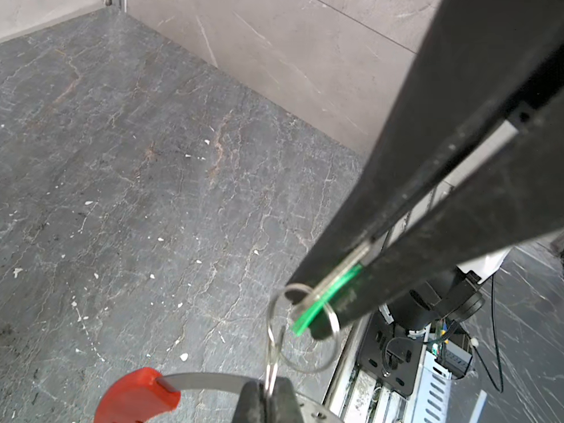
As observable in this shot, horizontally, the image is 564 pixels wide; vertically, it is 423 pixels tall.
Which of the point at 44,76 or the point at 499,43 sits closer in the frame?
the point at 499,43

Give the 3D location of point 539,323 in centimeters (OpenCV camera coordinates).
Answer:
(38.0, 15.2, 59.5)

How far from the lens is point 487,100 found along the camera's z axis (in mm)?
63

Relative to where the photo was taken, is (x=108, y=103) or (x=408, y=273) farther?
(x=108, y=103)

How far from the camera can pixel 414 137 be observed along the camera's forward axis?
0.228ft

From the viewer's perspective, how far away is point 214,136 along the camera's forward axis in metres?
0.635

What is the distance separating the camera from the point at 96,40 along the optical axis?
2.293 feet

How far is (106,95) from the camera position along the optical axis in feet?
2.033

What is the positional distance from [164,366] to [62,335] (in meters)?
0.108

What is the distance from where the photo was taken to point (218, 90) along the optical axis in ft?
2.346

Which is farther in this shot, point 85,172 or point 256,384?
point 85,172

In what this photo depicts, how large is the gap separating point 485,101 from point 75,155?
57.2 cm

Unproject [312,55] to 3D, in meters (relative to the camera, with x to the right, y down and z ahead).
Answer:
(0.058, -0.280, 0.719)

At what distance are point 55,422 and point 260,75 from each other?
0.647 m

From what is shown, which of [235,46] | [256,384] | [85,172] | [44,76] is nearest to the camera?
[256,384]

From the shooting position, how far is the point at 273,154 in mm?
651

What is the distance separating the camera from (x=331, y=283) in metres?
0.082

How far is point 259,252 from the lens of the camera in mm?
526

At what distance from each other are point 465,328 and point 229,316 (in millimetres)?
329

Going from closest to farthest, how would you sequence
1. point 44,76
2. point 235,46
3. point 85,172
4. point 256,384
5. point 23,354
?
point 256,384 → point 23,354 → point 85,172 → point 44,76 → point 235,46

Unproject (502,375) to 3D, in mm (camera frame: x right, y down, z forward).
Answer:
(283, 195, 521)

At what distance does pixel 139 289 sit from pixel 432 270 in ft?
1.400

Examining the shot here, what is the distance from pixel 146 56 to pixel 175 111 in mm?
156
